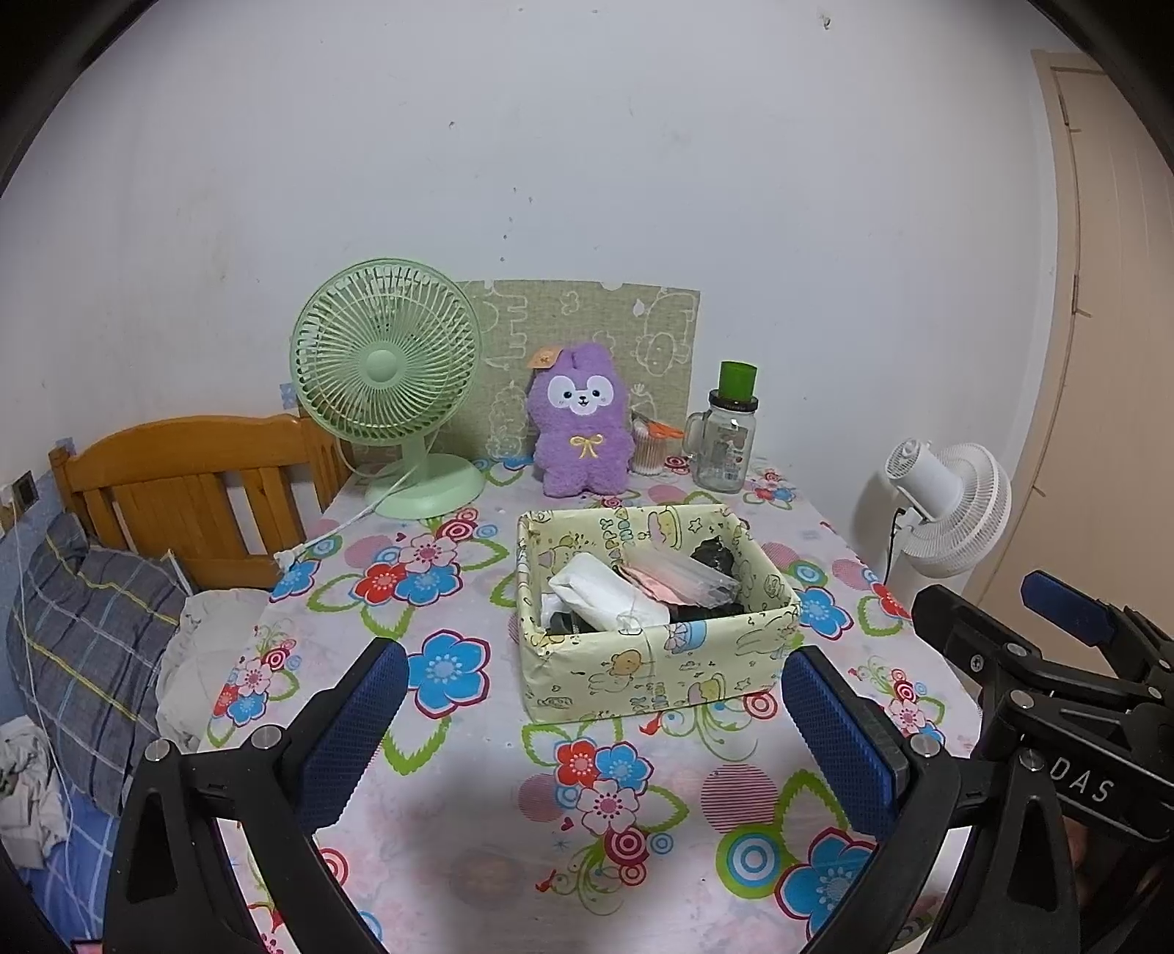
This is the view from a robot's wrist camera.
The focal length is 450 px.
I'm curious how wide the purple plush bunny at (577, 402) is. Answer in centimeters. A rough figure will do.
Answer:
About 12 centimeters, judging by the image.
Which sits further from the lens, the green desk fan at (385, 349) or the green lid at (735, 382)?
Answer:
The green lid, I'd say.
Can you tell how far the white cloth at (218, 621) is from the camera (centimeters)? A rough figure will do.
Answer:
Close to 45 centimeters.
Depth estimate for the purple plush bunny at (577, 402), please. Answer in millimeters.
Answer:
The depth is 592 millimeters.
